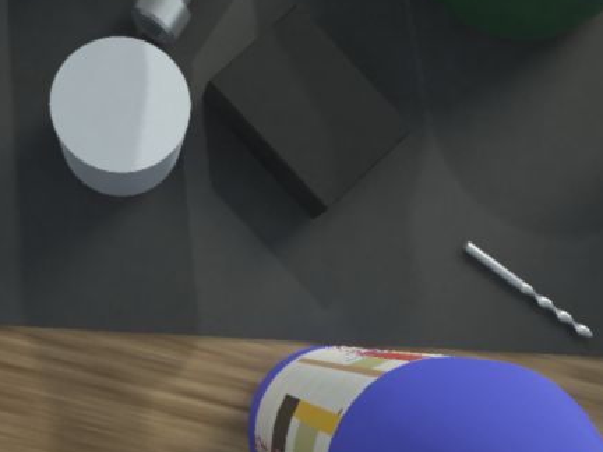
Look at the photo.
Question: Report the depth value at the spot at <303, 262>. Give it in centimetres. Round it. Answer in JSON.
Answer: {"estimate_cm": 27}

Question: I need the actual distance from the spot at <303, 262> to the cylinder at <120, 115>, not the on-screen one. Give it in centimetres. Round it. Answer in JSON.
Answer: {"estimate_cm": 9}

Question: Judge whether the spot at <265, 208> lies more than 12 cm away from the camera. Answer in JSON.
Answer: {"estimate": true}

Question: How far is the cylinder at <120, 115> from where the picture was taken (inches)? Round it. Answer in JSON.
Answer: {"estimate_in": 9}

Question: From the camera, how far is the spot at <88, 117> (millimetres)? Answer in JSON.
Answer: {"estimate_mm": 215}

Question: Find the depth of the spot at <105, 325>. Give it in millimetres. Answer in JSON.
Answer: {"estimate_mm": 246}

